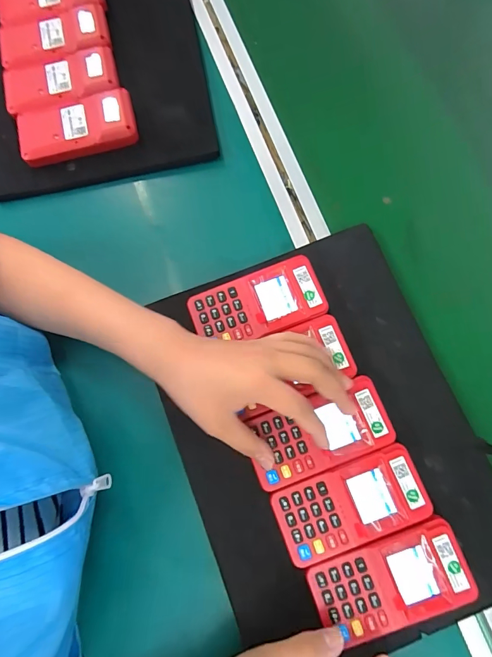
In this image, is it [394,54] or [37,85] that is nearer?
[37,85]

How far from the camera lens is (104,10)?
0.444 metres

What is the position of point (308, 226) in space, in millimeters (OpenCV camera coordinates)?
(68, -110, 409)

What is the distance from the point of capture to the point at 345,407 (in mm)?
307

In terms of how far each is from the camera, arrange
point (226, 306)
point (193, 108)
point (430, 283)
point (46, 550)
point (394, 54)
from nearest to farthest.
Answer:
point (46, 550) < point (226, 306) < point (193, 108) < point (430, 283) < point (394, 54)

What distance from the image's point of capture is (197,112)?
16.22 inches

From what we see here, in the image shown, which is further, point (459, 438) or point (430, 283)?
point (430, 283)

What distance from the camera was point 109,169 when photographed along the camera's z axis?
413mm

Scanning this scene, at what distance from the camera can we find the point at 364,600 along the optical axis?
0.293 meters

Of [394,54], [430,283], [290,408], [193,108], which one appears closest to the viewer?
[290,408]

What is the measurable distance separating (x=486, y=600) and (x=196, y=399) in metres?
0.285

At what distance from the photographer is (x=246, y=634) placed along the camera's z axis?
312 mm

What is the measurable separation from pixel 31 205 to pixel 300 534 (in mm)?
429

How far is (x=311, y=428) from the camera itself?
28.1cm

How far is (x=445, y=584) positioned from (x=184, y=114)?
0.504 metres

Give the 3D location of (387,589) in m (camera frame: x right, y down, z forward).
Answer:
(0.110, 0.203, 0.292)

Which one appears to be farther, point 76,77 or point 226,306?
point 76,77

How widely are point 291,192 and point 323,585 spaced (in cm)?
37.4

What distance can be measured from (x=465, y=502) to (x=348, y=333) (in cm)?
17.4

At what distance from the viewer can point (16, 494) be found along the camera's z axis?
8.39 inches

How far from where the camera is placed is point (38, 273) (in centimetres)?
31.3

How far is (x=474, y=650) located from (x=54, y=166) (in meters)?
0.601

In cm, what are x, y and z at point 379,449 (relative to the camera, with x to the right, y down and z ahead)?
(11.1, 10.0, 31.4)
